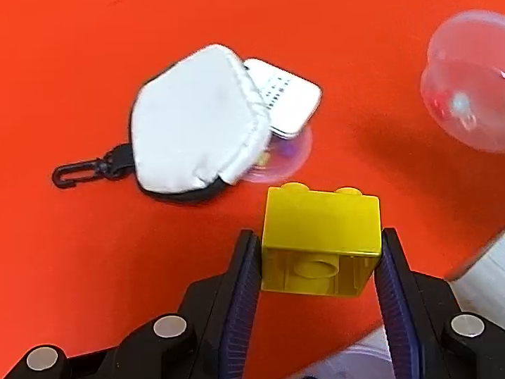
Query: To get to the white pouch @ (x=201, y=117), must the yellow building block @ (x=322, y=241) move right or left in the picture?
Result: left
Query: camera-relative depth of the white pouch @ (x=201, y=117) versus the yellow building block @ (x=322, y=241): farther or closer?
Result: farther
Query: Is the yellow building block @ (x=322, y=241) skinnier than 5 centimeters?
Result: yes
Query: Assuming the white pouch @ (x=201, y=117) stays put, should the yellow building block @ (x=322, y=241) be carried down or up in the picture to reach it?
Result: up
